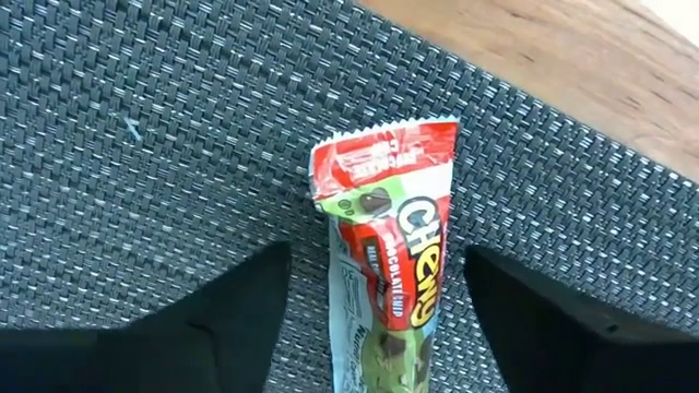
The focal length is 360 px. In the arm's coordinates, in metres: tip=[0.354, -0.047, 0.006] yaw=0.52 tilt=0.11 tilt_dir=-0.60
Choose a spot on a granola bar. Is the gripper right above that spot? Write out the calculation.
Granola bar: pixel (389, 262)
Going straight down, the gripper lands at: (385, 261)
Error right in the image ≈ -0.003 m
Error up in the image ≈ 0.018 m
Image right, in the arm's axes = (cos(yaw), sin(yaw)) = (cos(0.52), sin(0.52)) = (0.868, 0.497)
Image up, in the arm's axes = (-sin(yaw), cos(yaw)) = (-0.497, 0.868)
Move = error right * image right + error up * image up = -0.003 * (0.868, 0.497) + 0.018 * (-0.497, 0.868) = (-0.012, 0.014) m
Target = tip + move = (0.354, -0.047) + (-0.012, 0.014) = (0.342, -0.033) m
Length of the move = sqrt((-0.012)^2 + 0.014^2) = 0.018 m
Lined up (within 0.02 m)? 0.018 < 0.02, so yes
